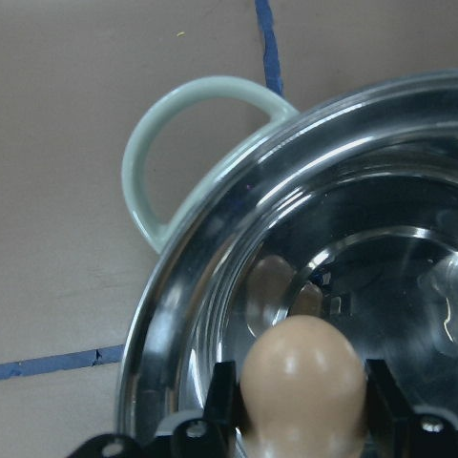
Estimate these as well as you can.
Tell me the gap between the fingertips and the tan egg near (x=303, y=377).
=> 28 mm
